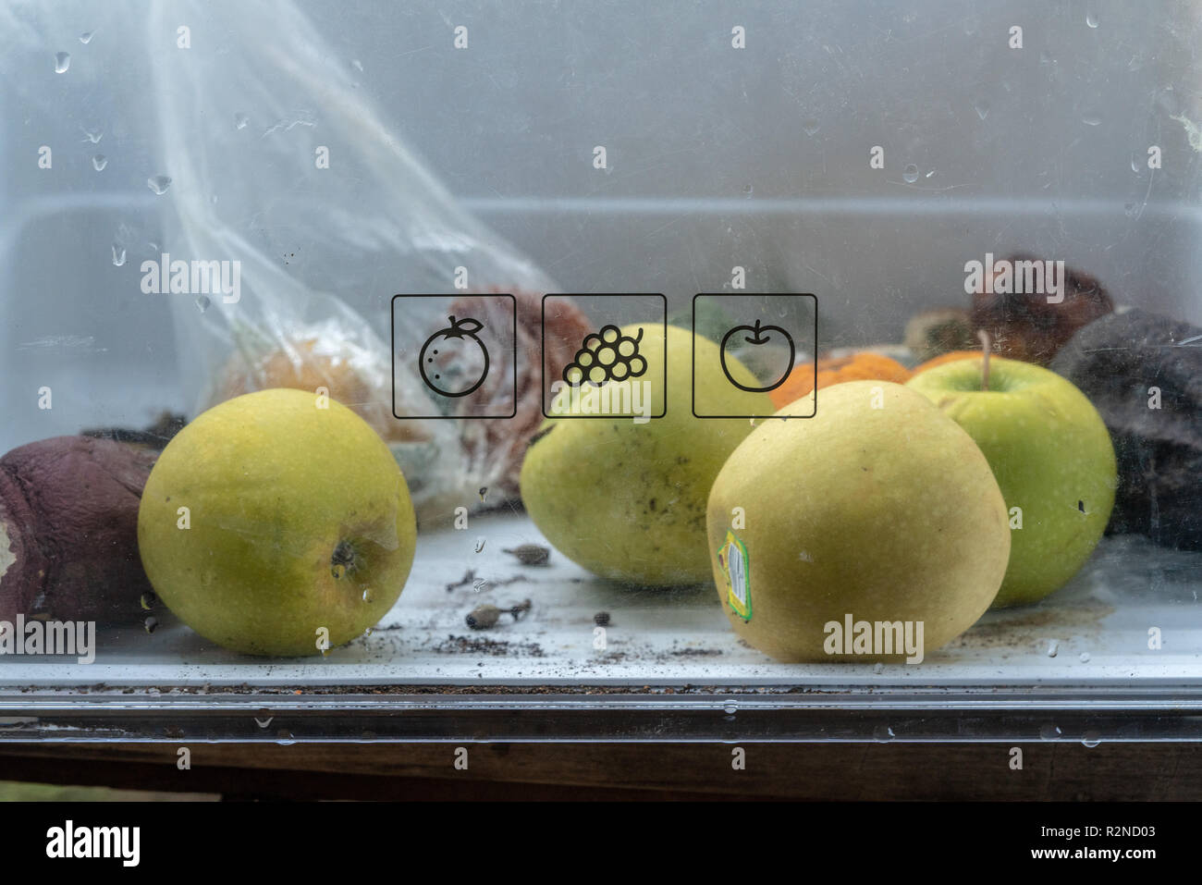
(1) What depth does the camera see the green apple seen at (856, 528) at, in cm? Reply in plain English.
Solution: The distance between the lens and the green apple seen at (856, 528) is 26.1cm.
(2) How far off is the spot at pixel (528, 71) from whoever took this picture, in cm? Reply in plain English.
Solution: In camera coordinates, the spot at pixel (528, 71) has a depth of 29.2cm.
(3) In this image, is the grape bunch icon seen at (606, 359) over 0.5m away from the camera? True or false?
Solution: False
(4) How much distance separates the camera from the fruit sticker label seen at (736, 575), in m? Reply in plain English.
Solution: The camera is separated from the fruit sticker label seen at (736, 575) by 0.278m.
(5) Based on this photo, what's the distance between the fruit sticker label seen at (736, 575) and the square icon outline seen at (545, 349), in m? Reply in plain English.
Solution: The distance of the fruit sticker label seen at (736, 575) from the square icon outline seen at (545, 349) is about 0.075m.
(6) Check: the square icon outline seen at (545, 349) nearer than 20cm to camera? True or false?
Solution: False
